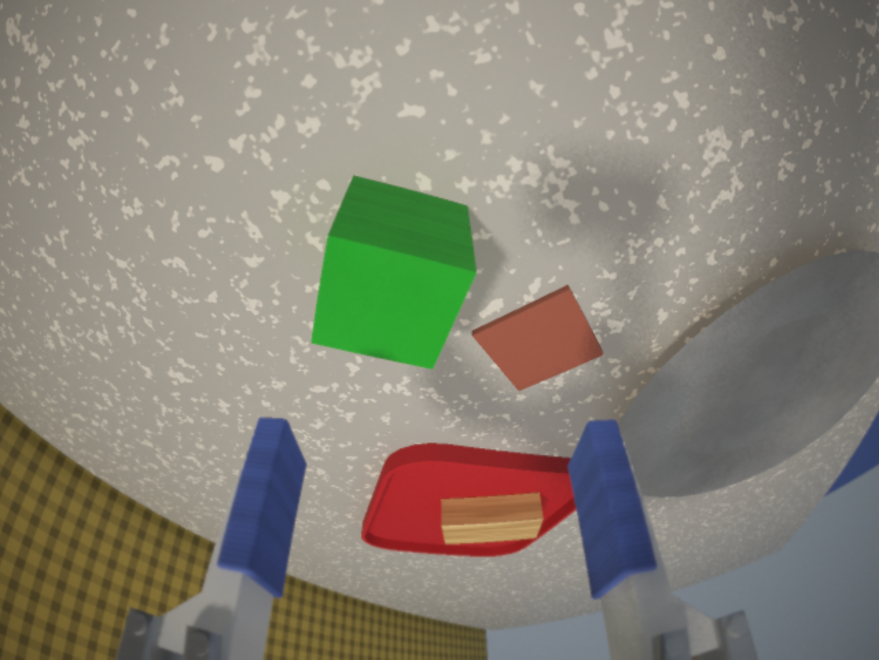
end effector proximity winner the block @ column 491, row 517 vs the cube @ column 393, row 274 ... cube
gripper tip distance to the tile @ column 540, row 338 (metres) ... 0.11
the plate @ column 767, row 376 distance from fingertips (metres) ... 0.25
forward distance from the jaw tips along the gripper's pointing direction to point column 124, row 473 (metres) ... 0.10
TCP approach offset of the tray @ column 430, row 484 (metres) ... 0.10
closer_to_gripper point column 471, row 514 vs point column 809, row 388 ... point column 471, row 514
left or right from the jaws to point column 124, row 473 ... left
